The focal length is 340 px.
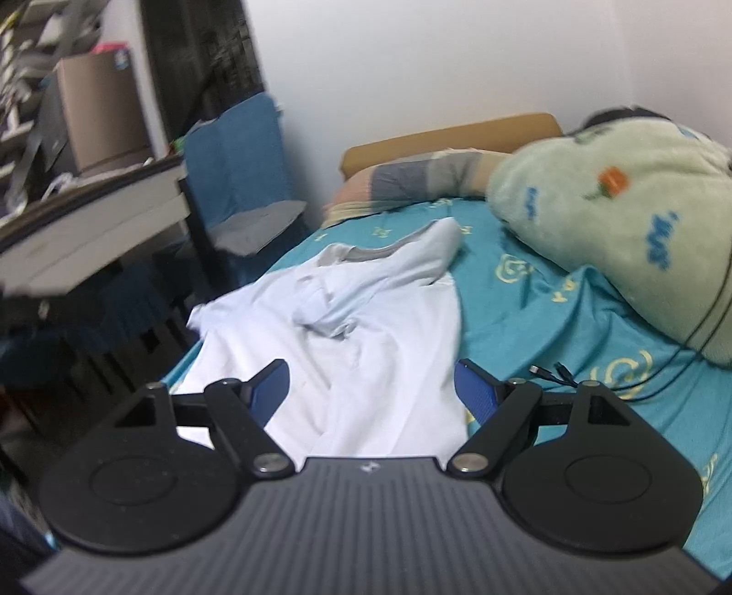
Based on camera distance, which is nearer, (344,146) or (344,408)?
(344,408)

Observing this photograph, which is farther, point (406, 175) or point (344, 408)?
point (406, 175)

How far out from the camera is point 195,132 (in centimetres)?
144.3

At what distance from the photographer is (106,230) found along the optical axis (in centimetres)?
65.0

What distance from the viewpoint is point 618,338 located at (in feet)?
1.01

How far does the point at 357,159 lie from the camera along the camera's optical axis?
1.22 m

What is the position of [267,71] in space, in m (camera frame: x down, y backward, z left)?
(-1.019, -1.302, 0.489)

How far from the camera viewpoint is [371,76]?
3.804 ft

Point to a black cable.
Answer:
(562, 380)

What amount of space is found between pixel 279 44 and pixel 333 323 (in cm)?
143.1

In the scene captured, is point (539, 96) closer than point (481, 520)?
No

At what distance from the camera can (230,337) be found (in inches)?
19.86

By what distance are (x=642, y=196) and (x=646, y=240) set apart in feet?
0.18

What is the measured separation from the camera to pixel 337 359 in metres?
0.39

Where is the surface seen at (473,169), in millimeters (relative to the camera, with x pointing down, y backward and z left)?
(-315, -827, -264)

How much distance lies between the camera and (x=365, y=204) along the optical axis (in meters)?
0.91

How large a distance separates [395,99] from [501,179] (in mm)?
823

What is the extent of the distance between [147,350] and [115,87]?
1694mm
